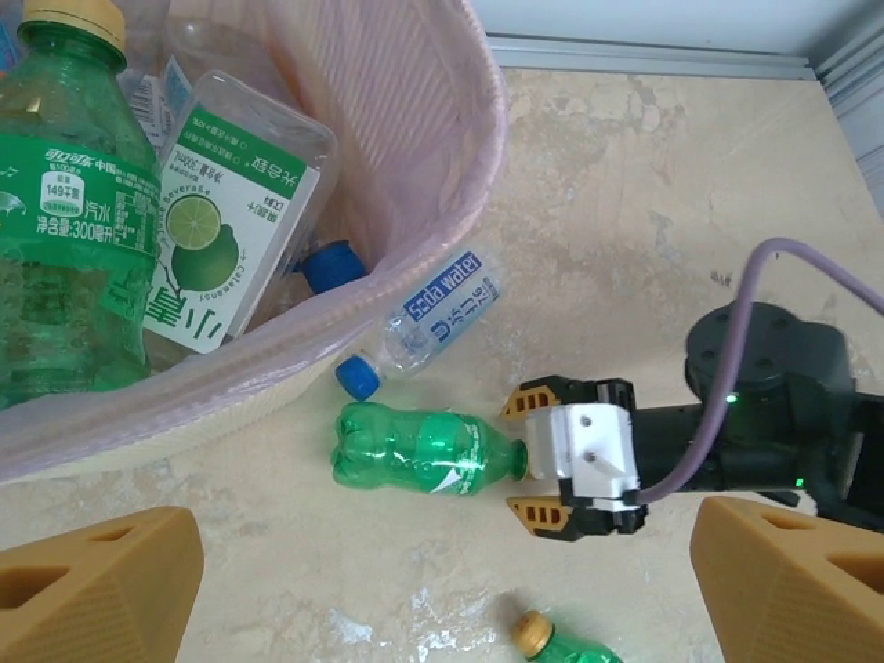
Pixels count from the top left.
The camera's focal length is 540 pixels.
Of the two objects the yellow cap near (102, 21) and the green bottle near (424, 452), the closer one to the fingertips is the yellow cap.
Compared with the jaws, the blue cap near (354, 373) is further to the left in the image.
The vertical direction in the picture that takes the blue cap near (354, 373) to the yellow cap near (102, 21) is up.
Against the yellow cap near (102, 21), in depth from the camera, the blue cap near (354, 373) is farther.
